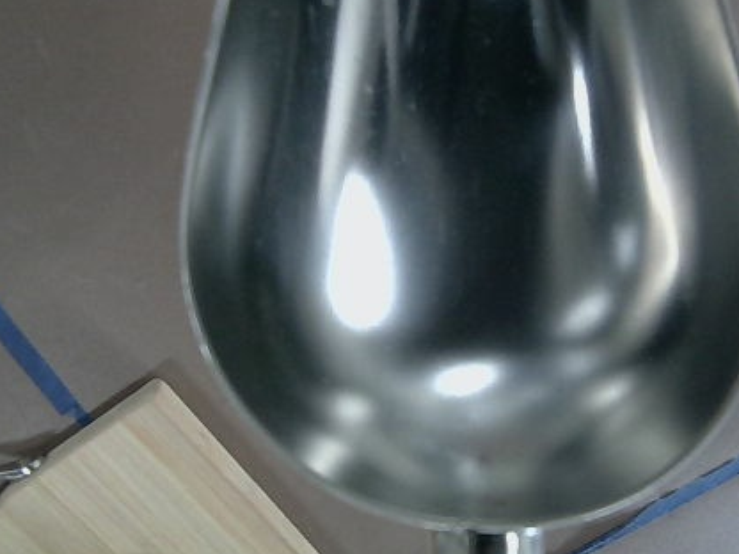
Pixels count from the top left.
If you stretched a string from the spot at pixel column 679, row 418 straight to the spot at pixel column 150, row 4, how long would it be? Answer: The vector from the spot at pixel column 679, row 418 to the spot at pixel column 150, row 4 has a length of 27.6 centimeters.
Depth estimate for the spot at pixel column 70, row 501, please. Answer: The distance from the camera to the spot at pixel column 70, row 501 is 36.0 centimeters.
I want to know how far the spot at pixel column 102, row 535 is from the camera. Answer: Looking through the camera, the spot at pixel column 102, row 535 is about 36.5 centimeters away.
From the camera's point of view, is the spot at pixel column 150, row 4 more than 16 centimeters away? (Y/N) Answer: Y
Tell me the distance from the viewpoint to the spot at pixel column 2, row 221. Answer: From the lens, the spot at pixel column 2, row 221 is about 34.2 centimeters away.
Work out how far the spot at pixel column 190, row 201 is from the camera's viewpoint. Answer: From the viewpoint of this photo, the spot at pixel column 190, row 201 is 12.7 centimeters away.
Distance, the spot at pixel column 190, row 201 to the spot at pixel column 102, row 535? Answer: In the real scene, the spot at pixel column 190, row 201 and the spot at pixel column 102, row 535 are separated by 28.5 centimeters, point to point.
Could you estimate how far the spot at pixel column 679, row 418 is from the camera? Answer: The photo places the spot at pixel column 679, row 418 at a depth of 11.4 centimeters.
